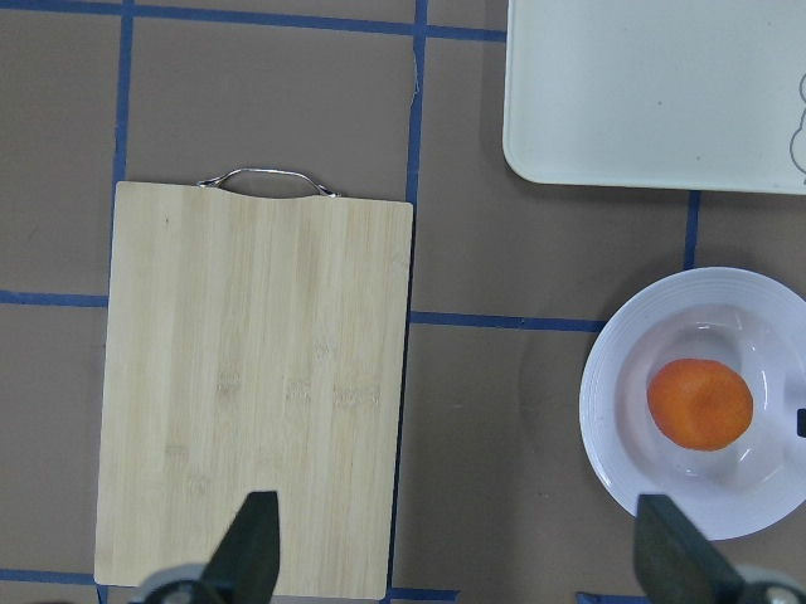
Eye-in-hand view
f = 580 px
the plate @ (734,317) vertical offset from gripper line, gripper frame: 1.1 cm up
the plate @ (734,317) offset from the gripper tips along pointing direction: 33.0 cm
the orange @ (700,402) z distance from camera: 44.0 cm
the orange @ (700,402) left-right relation to gripper: right
